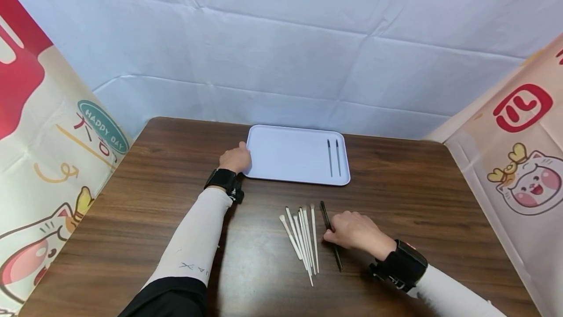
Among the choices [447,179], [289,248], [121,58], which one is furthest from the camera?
[447,179]

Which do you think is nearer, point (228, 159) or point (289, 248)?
point (289, 248)

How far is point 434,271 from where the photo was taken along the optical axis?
336 millimetres

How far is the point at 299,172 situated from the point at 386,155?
29.3cm

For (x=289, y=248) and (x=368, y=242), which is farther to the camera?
(x=289, y=248)

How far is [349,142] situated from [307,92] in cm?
23.2

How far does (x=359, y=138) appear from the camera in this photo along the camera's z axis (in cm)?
69.7

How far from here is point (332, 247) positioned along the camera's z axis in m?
0.482

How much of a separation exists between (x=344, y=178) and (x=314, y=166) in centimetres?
9.2

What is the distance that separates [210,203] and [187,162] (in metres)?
0.262

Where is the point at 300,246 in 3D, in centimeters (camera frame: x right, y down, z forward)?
(5.5, 22.3, 47.7)

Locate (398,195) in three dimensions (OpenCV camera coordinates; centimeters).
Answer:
(33.2, 11.4, 57.2)

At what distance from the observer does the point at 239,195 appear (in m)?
0.518

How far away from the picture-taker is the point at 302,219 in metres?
0.517

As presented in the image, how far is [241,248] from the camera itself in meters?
0.477

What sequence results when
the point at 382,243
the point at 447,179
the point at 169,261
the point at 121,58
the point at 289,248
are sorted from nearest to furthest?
the point at 169,261 < the point at 382,243 < the point at 289,248 < the point at 121,58 < the point at 447,179

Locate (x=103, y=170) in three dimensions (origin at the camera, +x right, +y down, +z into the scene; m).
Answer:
(-0.487, 0.037, 0.591)

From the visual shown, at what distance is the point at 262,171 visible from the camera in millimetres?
600

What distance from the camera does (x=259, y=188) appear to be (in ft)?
1.873

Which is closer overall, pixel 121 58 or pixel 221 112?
pixel 121 58

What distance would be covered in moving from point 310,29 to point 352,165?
0.405 metres

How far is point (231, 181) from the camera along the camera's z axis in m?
0.466

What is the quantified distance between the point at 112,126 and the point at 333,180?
748mm
